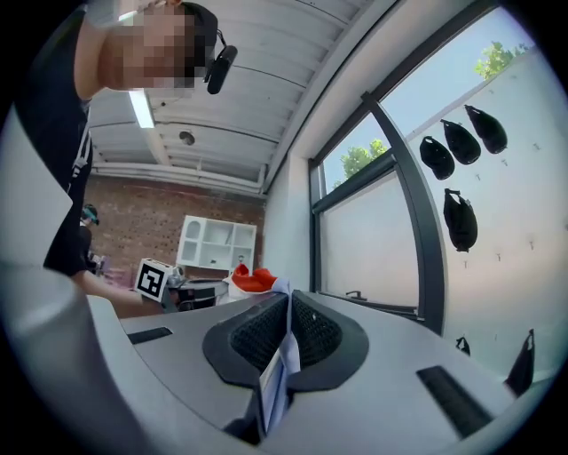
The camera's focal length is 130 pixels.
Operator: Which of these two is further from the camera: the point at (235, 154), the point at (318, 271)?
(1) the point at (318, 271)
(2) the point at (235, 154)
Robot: (2)
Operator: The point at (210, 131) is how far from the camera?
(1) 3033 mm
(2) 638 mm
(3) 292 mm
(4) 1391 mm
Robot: (4)
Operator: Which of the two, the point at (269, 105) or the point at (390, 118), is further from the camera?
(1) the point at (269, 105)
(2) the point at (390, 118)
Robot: (1)
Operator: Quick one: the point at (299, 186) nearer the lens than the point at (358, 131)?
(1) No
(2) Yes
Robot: (1)
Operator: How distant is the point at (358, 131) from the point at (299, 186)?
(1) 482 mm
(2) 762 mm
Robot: (2)
